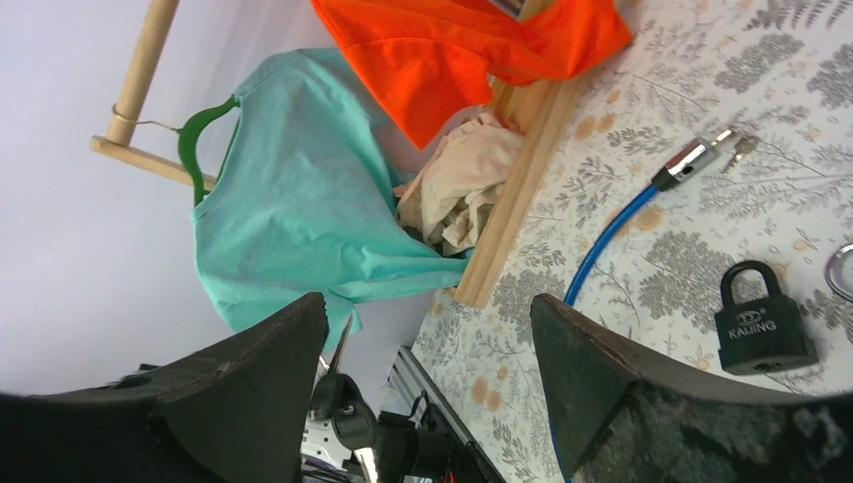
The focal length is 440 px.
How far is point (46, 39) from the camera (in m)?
0.601
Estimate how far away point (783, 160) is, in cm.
36.5
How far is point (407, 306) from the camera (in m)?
0.900
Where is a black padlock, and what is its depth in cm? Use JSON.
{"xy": [765, 342], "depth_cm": 30.6}
